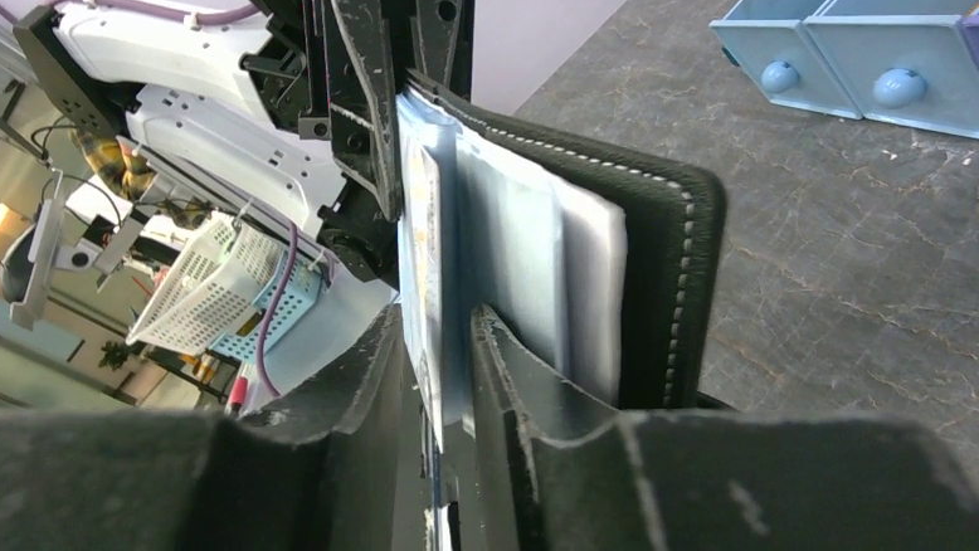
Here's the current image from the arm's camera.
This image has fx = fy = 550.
Operator: Work out how far the gripper fingertips are from the thin pale credit card at [422, 211]. Answer in centimetres.
Robot: roughly 3 centimeters
Operator: Quick sanity check: is the stitched black cover at [667, 262] closer than 10 centimeters to the end effector tips? Return a boolean.
Robot: true
